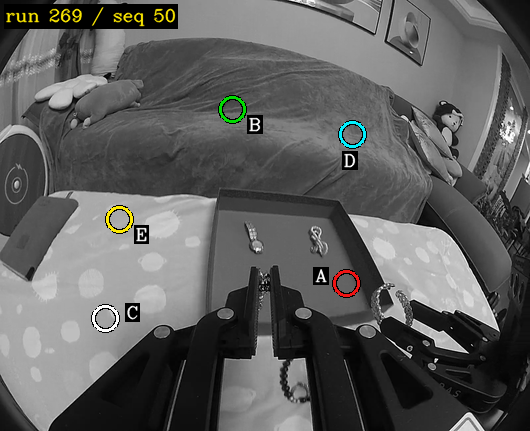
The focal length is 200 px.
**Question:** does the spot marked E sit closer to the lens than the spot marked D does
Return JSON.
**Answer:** {"answer": true}

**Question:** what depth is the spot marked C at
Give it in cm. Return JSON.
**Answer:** {"answer_cm": 17.8}

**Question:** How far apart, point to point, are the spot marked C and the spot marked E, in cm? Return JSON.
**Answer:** {"answer_cm": 18.6}

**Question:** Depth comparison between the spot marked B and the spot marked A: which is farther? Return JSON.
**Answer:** {"answer": "spot marked B"}

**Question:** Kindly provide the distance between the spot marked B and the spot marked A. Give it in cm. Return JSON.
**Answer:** {"answer_cm": 99.5}

